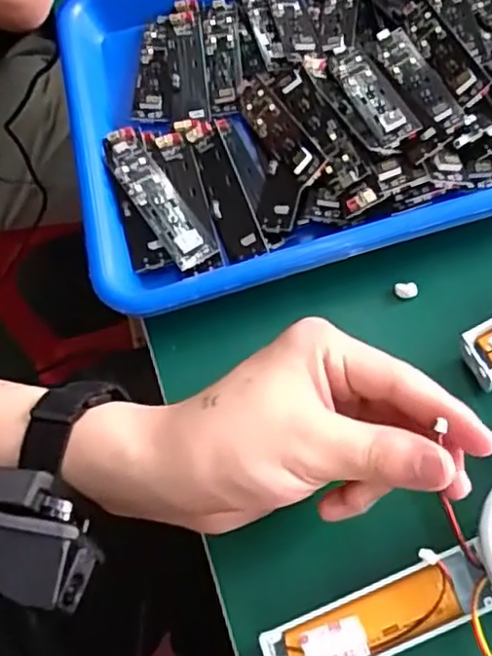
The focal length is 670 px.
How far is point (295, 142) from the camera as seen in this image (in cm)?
37.0

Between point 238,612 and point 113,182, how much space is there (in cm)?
23.8

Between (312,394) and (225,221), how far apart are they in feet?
0.50

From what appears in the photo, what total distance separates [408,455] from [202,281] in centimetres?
14.8

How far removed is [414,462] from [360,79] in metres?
0.24

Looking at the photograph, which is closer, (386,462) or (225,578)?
(386,462)

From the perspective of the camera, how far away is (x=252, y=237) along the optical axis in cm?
37.2

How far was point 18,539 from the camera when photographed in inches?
10.53

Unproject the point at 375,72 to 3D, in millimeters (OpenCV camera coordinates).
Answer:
(77, -152, 381)

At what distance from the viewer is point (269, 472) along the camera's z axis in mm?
250

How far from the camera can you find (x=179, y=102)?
0.42m

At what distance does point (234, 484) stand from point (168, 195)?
19.0 centimetres

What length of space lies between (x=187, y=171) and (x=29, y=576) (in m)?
0.23

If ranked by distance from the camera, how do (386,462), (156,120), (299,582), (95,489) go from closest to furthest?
(386,462), (95,489), (299,582), (156,120)

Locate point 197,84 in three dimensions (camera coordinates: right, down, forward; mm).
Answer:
(-30, -156, 421)

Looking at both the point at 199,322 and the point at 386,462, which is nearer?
the point at 386,462

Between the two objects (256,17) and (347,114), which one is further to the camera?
(256,17)

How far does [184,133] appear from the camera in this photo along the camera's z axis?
0.40 m

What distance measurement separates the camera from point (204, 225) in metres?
0.37

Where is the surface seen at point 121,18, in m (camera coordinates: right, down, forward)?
(-0.085, -0.214, 0.458)

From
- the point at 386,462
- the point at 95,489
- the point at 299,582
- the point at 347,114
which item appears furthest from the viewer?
the point at 347,114

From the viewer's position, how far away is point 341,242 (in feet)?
1.12

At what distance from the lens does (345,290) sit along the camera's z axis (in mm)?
356
